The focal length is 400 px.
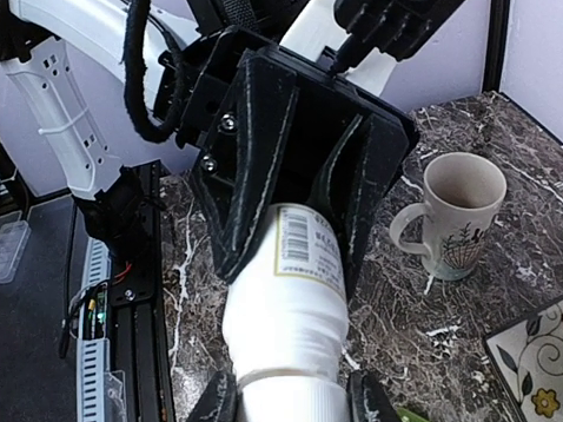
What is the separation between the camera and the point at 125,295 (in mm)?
514

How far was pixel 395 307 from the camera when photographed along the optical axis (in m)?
0.462

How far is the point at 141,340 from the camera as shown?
0.475 m

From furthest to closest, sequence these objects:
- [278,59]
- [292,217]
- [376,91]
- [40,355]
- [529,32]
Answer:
1. [529,32]
2. [40,355]
3. [376,91]
4. [278,59]
5. [292,217]

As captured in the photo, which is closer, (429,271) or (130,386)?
(130,386)

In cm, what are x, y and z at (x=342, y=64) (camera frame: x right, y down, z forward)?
(2.5, -6.1, 15.9)

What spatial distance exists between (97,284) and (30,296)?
5.25 inches

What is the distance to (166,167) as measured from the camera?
745mm

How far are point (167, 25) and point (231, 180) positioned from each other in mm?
176

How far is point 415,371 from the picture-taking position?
0.400 meters

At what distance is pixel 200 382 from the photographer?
1.405ft

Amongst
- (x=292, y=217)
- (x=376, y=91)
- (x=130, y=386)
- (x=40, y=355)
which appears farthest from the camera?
(x=40, y=355)

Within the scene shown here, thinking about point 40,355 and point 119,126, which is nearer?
point 40,355

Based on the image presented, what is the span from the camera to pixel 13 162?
653 mm

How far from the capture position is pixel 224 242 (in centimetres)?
11.5

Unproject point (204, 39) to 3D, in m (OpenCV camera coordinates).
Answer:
(-0.051, -0.110, 0.242)

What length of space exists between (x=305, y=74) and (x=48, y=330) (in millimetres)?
538

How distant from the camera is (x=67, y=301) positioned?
1.731ft

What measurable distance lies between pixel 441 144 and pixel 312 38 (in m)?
0.557

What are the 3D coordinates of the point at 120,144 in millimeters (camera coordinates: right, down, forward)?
(-302, -121, 709)

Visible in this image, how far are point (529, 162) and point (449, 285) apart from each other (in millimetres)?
297

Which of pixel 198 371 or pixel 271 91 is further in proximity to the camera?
pixel 198 371

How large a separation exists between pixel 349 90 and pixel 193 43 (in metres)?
0.150
